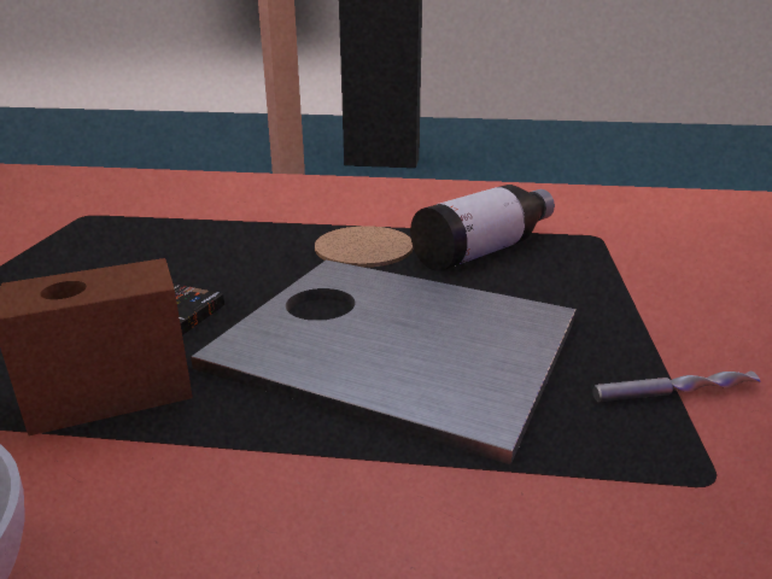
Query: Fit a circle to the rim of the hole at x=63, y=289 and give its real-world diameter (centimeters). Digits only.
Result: 2.4
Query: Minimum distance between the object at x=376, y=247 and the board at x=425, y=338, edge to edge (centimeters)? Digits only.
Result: 1.4
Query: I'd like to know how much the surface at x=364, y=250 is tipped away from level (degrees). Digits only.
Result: 0
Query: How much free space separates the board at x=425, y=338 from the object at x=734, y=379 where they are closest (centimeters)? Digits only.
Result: 2.8
